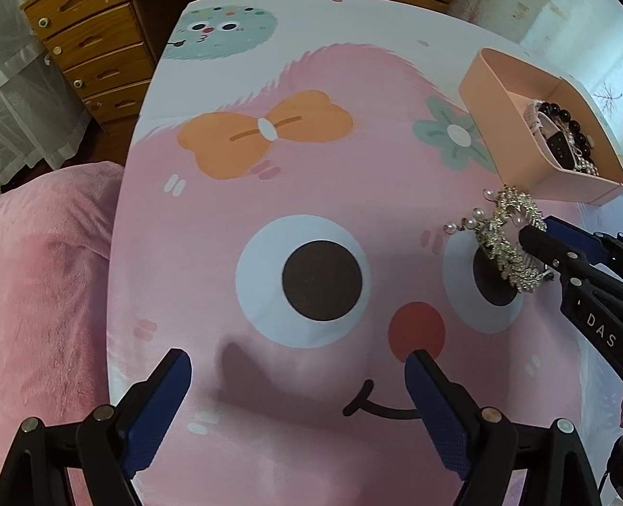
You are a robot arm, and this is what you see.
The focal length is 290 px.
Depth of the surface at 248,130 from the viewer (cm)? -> 17.2 cm.
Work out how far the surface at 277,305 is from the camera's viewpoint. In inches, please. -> 5.6 in.
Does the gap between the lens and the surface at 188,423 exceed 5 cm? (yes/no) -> Yes.
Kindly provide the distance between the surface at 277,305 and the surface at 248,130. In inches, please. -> 4.3 in.
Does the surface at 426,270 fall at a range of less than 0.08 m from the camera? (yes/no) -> No.
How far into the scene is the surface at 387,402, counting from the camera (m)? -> 0.132 m.
